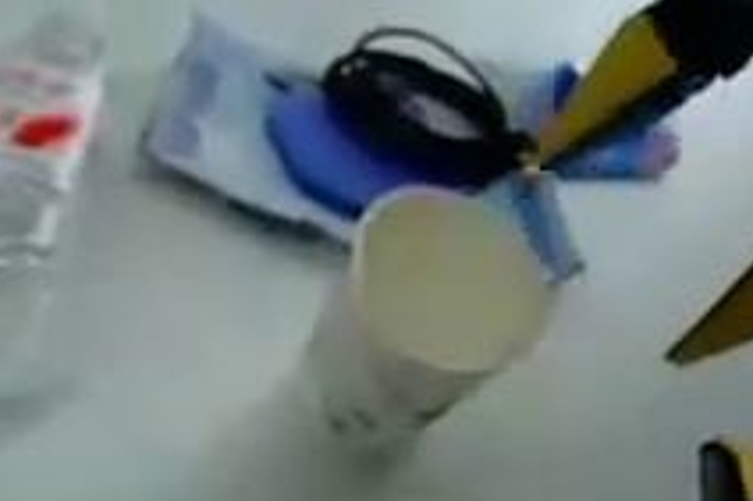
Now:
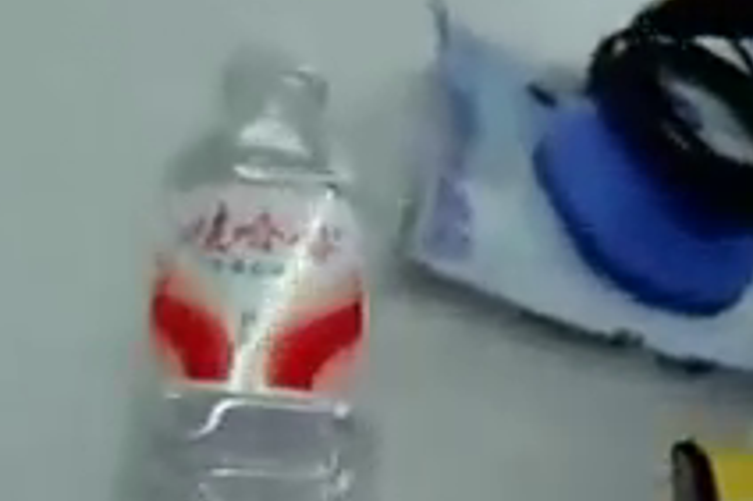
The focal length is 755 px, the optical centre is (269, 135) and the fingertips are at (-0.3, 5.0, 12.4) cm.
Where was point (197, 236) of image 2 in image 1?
out of view
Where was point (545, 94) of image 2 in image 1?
[279, 81]
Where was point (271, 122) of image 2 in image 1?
[53, 42]
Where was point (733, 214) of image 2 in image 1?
[442, 173]
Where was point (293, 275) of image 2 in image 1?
[39, 100]
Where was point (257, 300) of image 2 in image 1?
[11, 111]
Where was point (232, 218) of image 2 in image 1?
[11, 70]
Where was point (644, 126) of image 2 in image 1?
[366, 110]
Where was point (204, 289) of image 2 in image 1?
out of view
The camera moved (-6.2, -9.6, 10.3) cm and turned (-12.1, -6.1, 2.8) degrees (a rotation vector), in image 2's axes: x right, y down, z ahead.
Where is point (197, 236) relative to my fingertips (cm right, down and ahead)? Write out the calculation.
In image 1: out of view, so can't triangulate
Depth by eye ≈ 16.5 cm
Right of the camera = (x - centre x) × depth / focal length = (197 - 269) × 16.5 / 755 = -1.6 cm
Down from the camera = (y - centre y) × depth / focal length = (236 - 135) × 16.5 / 755 = 2.2 cm
Offset = (right, down, depth) - fingertips = (-1.6, 2.2, 16.5) - (-0.3, 5.0, 12.4) = (-1.3, -2.8, 4.1) cm
Between the fingers? no
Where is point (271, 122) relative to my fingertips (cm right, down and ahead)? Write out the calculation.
In image 1: (53, 42)
Lens distortion: small
Corrected for the turn = (53, 42) rotated by (12.1, 6.1, -2.8) degrees = (121, -113)
Disparity in y = -113 - 122 = -235 px
Pixels from centre = -113 - 135 = -248 px
Depth = (focal length × move down - pixels from centre × move ahead) / disparity = (755 × (-9.6) - (-248) × 10.3) / (-235) = (-7248 - (-2554.4)) / (-235) = -4693.6 / (-235) = 20.0 cm
Right of the camera = (x - centre x) × depth / focal length = (271 - 269) × 20.0 / 755 = 0.1 cm
Down from the camera = (y - centre y) × depth / focal length = (122 - 135) × 20.0 / 755 = -0.3 cm
Offset = (right, down, depth) - fingertips = (0.1, -0.3, 20.0) - (-0.3, 5.0, 12.4) = (0.4, -5.3, 7.6) cm
Between the fingers? no
